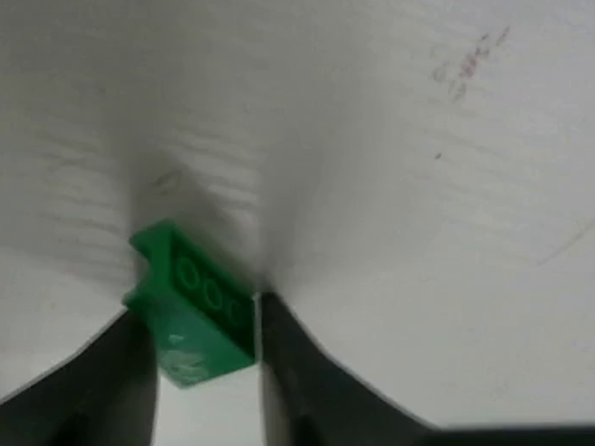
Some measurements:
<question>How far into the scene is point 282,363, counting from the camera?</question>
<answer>103 millimetres.</answer>
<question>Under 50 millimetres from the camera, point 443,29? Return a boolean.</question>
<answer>False</answer>
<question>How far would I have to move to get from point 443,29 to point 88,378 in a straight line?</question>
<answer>72 millimetres.</answer>
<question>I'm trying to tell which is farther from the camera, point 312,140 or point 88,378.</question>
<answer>Point 312,140.</answer>
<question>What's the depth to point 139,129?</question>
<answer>110 millimetres.</answer>
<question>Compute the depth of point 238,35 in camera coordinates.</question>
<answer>98 millimetres.</answer>
